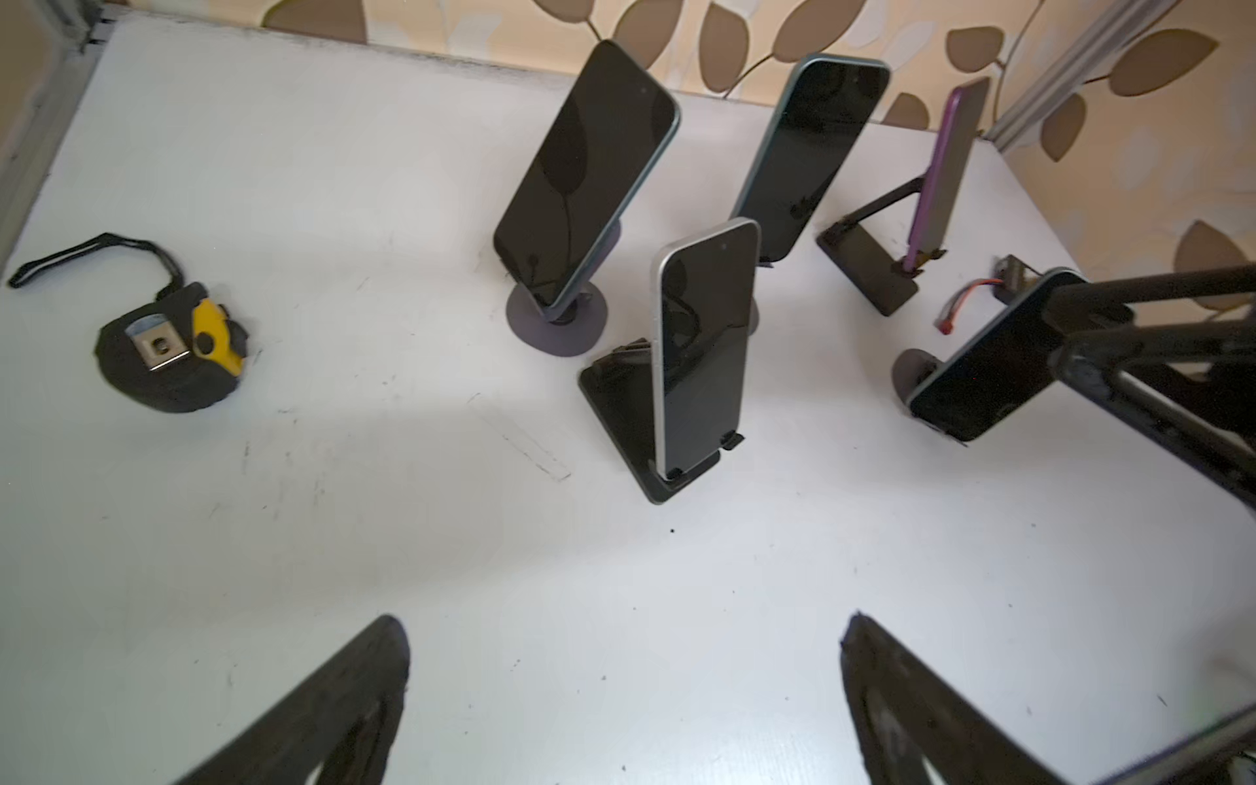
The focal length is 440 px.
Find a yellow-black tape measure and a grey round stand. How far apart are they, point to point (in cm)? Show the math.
Yellow-black tape measure: pixel (172, 350), depth ≈ 25.6 cm
Grey round stand: pixel (560, 339), depth ≈ 36.4 cm
Gap across the image ≈ 21.2 cm
Depth gap = 36.4 - 25.6 = 10.8 cm
Distance = √(gap across the image² + depth gap²) = √(21.2² + 10.8²) = 23.8 cm
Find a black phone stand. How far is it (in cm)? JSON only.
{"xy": [617, 385], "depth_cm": 35.2}
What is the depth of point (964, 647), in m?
0.340
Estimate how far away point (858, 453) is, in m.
0.391
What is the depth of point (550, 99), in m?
0.488
